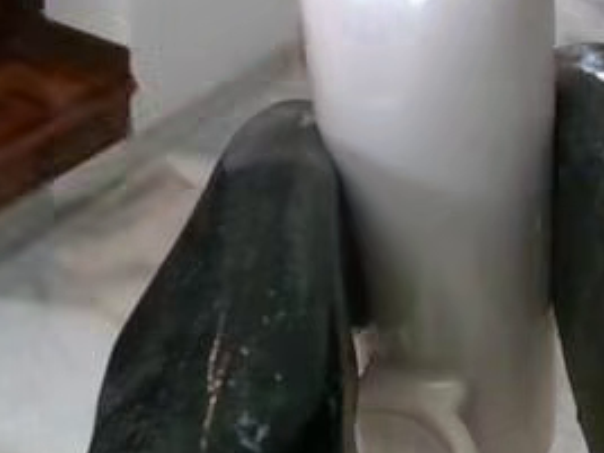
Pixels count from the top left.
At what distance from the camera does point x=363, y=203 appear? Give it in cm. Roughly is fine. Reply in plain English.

In camera coordinates, point x=363, y=203 has a depth of 8 cm.

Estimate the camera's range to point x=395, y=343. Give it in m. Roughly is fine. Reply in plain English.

The camera sees point x=395, y=343 at a depth of 0.08 m.

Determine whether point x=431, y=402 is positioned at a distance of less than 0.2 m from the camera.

yes

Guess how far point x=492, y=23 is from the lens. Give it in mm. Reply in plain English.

The distance between the lens and point x=492, y=23 is 69 mm.

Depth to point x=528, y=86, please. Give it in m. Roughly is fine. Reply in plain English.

Point x=528, y=86 has a depth from the camera of 0.07 m.

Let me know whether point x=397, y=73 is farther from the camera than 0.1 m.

no

